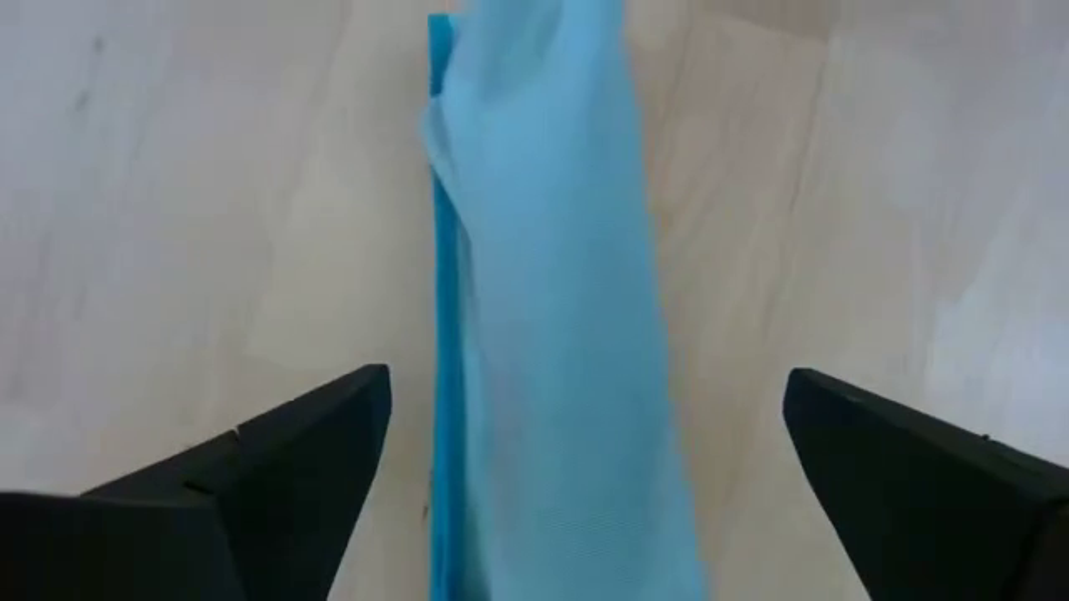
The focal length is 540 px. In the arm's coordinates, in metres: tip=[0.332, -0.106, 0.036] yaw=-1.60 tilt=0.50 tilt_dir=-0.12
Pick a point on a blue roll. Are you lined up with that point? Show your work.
Blue roll: at (560, 301)
Where the gripper would land: (568, 396)
Error right in the picture ~ -0.002 m
Error up in the picture ~ 0.027 m
Picture right, in the arm's axes = (cos(yaw), sin(yaw)) = (cos(-1.60), sin(-1.60)) = (-0.029, -1.000)
Picture up, in the arm's axes = (-sin(yaw), cos(yaw)) = (1.000, -0.029)
Move = error right * picture right + error up * picture up = -0.002 * (-0.029, -1.000) + 0.027 * (1.000, -0.029) = (0.027, 0.001) m
Goal = tip + move = (0.332, -0.106) + (0.027, 0.001) = (0.359, -0.105) m
Distance to move = sqrt(0.027**2 + 0.001**2) = 0.027 m
Lined up (within 0.02 m)? 0.027 >= 0.02, so no
